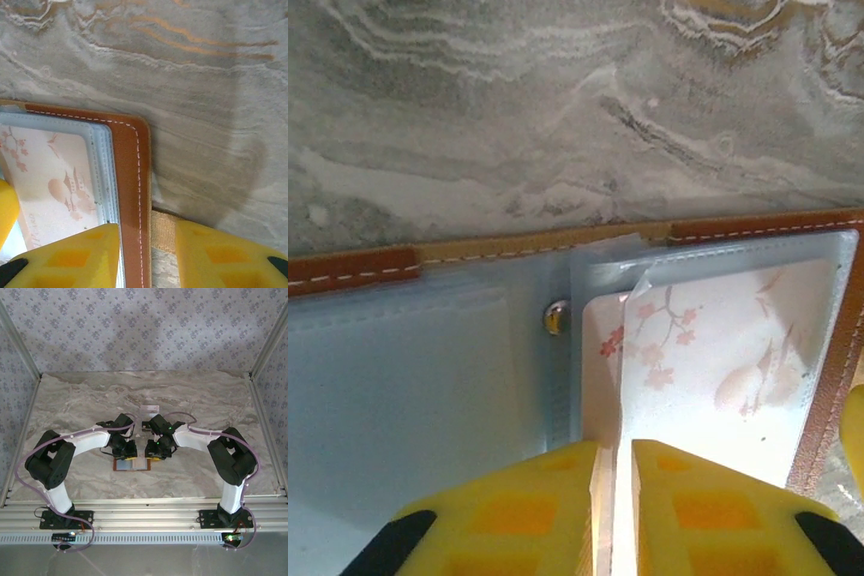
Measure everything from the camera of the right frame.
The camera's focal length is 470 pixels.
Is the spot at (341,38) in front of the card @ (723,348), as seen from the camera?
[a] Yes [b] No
[a] Yes

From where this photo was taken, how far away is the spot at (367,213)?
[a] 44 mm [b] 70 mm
[b] 70 mm

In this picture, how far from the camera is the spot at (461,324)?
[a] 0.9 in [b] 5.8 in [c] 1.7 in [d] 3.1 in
[d] 3.1 in

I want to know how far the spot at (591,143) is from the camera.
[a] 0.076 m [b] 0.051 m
[a] 0.076 m

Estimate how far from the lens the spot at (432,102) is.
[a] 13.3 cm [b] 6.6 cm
[b] 6.6 cm

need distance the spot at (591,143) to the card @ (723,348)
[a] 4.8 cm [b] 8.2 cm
[a] 4.8 cm

